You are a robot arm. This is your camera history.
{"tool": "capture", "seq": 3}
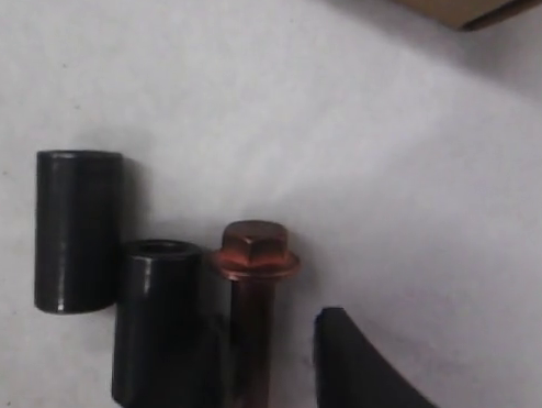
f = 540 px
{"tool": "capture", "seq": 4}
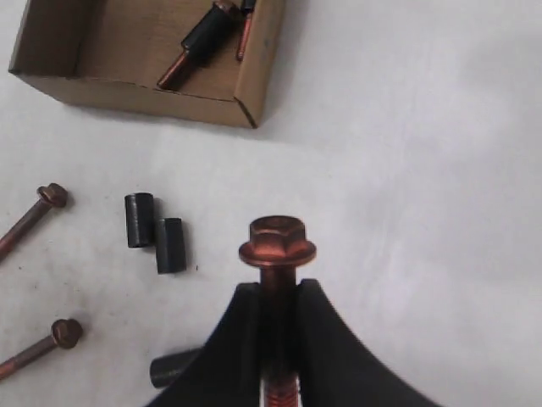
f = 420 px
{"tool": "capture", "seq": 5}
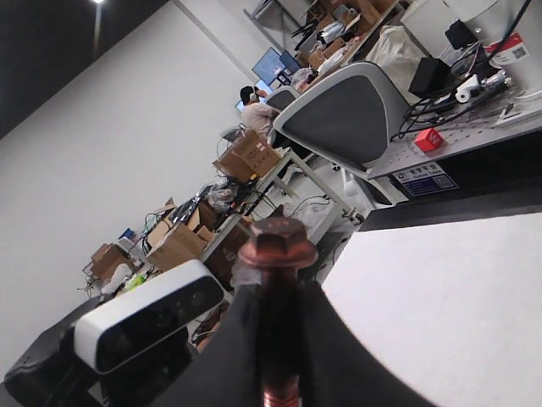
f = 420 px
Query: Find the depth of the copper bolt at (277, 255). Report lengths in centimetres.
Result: about 10 cm
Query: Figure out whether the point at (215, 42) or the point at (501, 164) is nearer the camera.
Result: the point at (501, 164)
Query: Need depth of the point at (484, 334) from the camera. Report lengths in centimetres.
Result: about 47 cm
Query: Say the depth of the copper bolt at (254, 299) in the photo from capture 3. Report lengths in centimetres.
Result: about 12 cm
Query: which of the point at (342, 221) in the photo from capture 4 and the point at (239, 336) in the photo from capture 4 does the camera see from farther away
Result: the point at (342, 221) in the photo from capture 4
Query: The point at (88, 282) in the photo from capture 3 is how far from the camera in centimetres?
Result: about 11 cm
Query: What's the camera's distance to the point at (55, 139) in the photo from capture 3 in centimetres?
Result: about 13 cm
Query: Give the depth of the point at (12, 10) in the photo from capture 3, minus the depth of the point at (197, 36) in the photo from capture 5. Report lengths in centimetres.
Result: -489 cm
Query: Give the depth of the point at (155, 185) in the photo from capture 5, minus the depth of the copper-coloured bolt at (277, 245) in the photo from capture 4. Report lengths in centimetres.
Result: 451 cm
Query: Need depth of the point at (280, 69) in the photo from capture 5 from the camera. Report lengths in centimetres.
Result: about 490 cm
